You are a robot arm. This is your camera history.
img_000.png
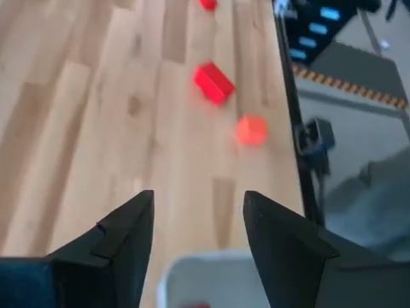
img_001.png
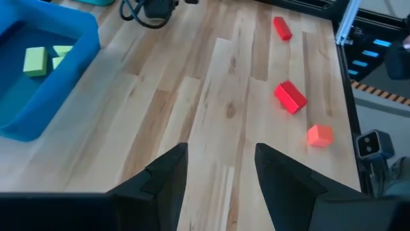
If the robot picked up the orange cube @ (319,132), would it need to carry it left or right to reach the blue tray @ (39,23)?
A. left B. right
A. left
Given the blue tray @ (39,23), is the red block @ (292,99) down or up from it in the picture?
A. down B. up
A. down
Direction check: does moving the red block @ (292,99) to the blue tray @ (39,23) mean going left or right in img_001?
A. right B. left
B. left
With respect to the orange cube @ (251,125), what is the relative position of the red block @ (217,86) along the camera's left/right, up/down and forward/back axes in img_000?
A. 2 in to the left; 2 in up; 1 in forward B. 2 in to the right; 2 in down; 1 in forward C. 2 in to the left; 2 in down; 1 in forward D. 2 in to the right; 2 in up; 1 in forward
A. 2 in to the left; 2 in up; 1 in forward
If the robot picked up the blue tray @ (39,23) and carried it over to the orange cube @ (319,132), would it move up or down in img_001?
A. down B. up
A. down
